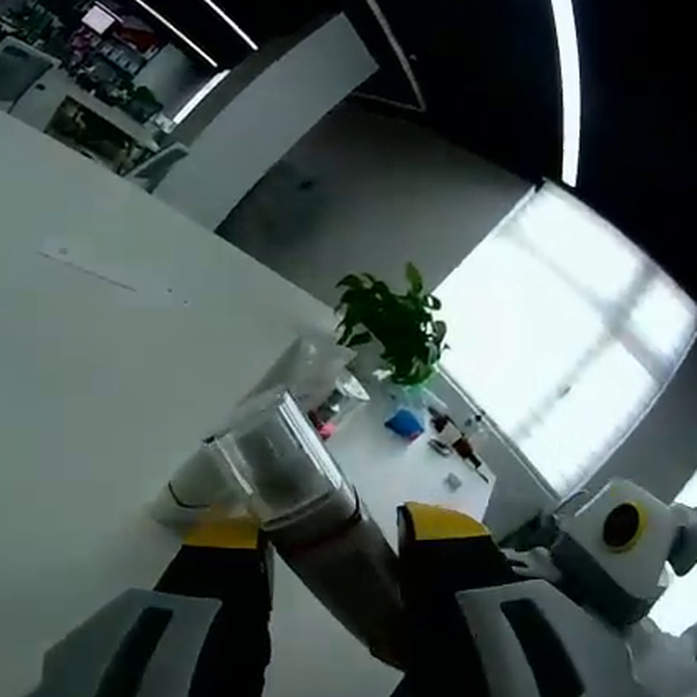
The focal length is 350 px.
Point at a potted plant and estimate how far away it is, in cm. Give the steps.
Pixel: (383, 318)
Edges: (382, 280), (401, 384)
Apparent size = sqrt((401 - 382)**2 + (384 - 280)**2) = 106 px
Actual size ~ 32.2 cm
Depth = focal length * actual size / apparent size = 350 * 32.2 / 106 = 106.3 cm
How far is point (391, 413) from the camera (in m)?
1.021
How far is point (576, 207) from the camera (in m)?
2.187
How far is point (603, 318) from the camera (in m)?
1.976
